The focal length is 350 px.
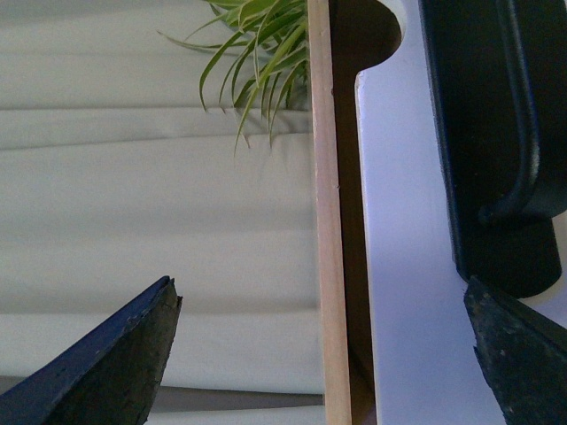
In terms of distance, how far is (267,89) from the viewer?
460mm

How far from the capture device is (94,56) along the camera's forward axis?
51.2 centimetres

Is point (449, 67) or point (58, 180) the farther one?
point (58, 180)

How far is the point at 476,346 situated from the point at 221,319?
35.3 cm

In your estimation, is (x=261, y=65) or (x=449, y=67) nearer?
(x=449, y=67)

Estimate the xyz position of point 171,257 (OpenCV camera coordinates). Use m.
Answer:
(-0.147, 0.052, 0.464)

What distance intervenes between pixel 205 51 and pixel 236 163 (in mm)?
185

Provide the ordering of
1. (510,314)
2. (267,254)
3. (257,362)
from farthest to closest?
(267,254)
(257,362)
(510,314)

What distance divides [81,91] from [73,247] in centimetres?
21.7

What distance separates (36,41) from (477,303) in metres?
0.669

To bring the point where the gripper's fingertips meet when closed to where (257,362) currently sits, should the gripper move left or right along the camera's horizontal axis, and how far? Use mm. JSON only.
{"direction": "left", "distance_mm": 40}

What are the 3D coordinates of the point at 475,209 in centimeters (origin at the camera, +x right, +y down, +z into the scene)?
(5.7, -0.2, 10.5)

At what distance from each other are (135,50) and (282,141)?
0.269 meters

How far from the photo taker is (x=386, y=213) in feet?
0.383

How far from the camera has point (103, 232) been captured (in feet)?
1.540

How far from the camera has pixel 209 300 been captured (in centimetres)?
44.8

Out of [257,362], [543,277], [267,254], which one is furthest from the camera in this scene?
[267,254]

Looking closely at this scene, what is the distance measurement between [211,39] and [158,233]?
0.291 meters

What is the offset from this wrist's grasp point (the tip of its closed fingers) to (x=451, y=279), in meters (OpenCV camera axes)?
(0.042, 0.001, 0.007)

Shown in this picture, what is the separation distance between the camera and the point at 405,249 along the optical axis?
11.4 centimetres

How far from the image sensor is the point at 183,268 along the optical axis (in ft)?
1.512

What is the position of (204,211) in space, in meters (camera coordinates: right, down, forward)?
(-0.103, -0.008, 0.463)

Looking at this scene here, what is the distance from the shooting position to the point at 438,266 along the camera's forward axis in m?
0.111

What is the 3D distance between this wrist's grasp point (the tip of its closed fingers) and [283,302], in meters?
0.352

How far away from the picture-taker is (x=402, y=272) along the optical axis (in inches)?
4.40

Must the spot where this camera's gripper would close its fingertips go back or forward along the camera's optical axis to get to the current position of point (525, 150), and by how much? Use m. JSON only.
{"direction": "back", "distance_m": 0.022}

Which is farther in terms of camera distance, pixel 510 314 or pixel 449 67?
pixel 449 67
